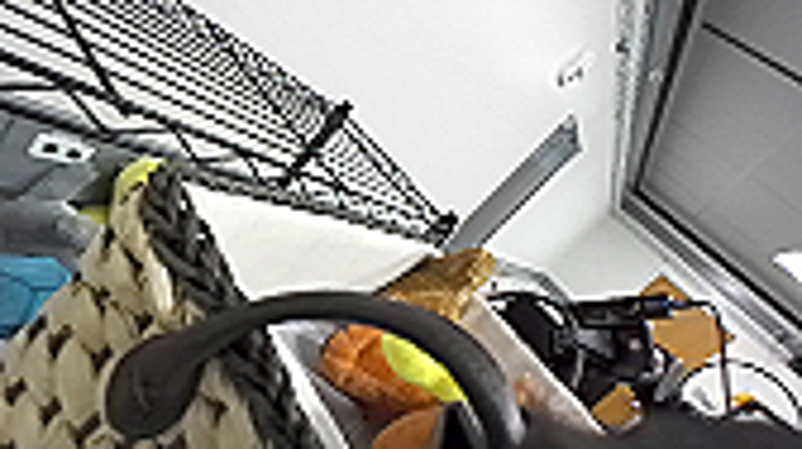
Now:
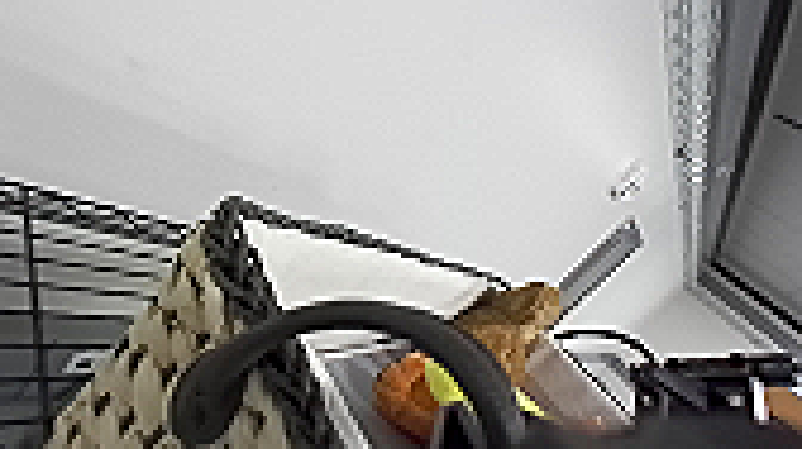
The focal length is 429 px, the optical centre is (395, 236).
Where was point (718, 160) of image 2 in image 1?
[652, 62]
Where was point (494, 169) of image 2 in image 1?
[454, 20]
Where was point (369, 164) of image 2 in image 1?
out of view
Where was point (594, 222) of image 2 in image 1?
[539, 112]
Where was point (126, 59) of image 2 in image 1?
out of view
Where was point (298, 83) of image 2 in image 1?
out of view
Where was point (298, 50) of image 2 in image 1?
out of view
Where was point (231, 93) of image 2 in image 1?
out of view
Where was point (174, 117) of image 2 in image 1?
out of view
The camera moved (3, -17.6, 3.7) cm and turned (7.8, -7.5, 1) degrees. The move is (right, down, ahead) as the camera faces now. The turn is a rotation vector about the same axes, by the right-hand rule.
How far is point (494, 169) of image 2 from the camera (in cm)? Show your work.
Match in image 1: (454, 20)
Lens distortion: small
With the camera's turn undone = (454, 20) rotated by (-7.8, 7.5, -1) degrees = (504, 83)
Parallax in y = 83 - 169 = -86 px
Pixels from centre = 83 - 236 = -153 px
Depth = (focal length * move down - pixels from centre * move ahead) / parallax = (429 * (-17.6) - (-153) * 3.7) / (-86) = (-7550.4 - (-566.1)) / (-86) = -6984.3 / (-86) = 81.2 cm
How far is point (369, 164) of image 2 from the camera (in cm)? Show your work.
Match in image 1: out of view, so can't triangulate
Depth: about 62.1 cm
